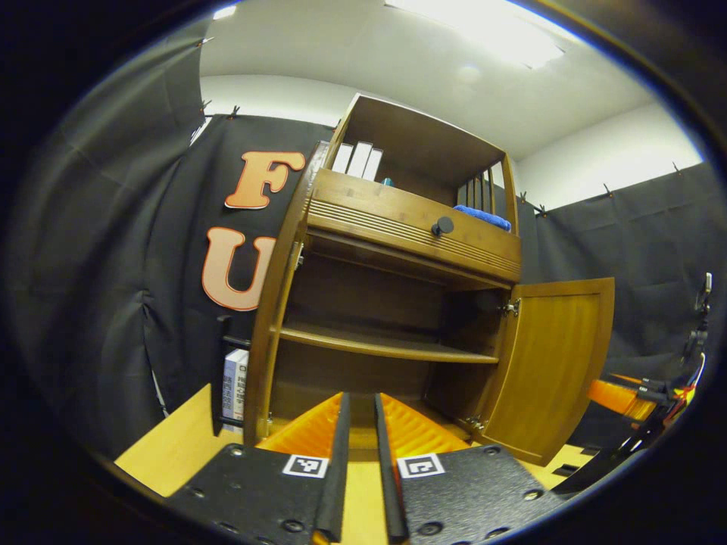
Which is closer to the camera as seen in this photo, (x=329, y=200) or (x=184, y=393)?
(x=329, y=200)

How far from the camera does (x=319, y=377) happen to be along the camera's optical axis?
76.0cm

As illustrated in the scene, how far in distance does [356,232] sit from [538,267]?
3.994ft

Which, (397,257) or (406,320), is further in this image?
(406,320)

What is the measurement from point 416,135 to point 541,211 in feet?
3.280

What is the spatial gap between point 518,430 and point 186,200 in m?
1.335

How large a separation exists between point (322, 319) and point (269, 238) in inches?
14.83

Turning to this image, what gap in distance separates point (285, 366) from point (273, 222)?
581 millimetres

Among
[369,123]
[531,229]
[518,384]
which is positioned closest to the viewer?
[518,384]

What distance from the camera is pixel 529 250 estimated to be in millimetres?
1107

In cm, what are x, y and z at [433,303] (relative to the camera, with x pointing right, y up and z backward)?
(26.4, -13.1, -88.0)

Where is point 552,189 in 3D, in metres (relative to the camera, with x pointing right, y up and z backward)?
(1.670, 0.848, -1.544)

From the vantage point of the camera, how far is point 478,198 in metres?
0.837

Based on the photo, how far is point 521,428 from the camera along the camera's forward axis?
1.111 feet

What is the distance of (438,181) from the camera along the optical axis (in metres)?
0.936

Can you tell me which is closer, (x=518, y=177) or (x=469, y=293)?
(x=469, y=293)

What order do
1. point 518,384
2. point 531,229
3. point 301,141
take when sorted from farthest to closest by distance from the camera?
1. point 531,229
2. point 301,141
3. point 518,384

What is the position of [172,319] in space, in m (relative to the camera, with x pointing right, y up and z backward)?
(-0.752, -0.206, -0.717)

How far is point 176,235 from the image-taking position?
72.0cm

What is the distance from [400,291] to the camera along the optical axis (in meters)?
0.857

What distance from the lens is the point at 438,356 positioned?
0.474m

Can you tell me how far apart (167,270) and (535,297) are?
46.27 inches

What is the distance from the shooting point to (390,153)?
83.5 centimetres
